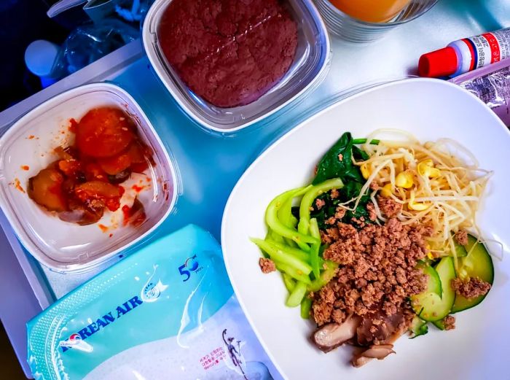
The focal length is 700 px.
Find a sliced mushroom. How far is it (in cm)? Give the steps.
Pixel: (335, 333)
Opposite edges: (315, 344), (360, 321)
Size in the image = √((360 − 315)² + (344 − 321)²) = 51 px
Physical size ≈ 3.2 cm
Depth = focal length × physical size / size in the image = 700 × 3.2 / 51 = 43.9 cm
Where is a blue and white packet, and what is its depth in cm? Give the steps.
Pixel: (151, 322)
Opposite edges: (29, 337), (239, 308)
Size in the image = √((239 − 29)² + (337 − 308)²) = 212 px
Physical size ≈ 13.6 cm
Depth = focal length × physical size / size in the image = 700 × 13.6 / 212 = 44.9 cm
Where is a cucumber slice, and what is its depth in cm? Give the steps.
Pixel: (473, 270)
Opposite edges: (465, 309), (481, 243)
Size in the image = √((481 − 465)² + (309 − 243)²) = 68 px
Physical size ≈ 4.5 cm
Depth = focal length × physical size / size in the image = 700 × 4.5 / 68 = 46.3 cm
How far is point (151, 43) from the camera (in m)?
0.441
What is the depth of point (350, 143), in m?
0.457
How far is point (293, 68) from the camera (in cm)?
45.7
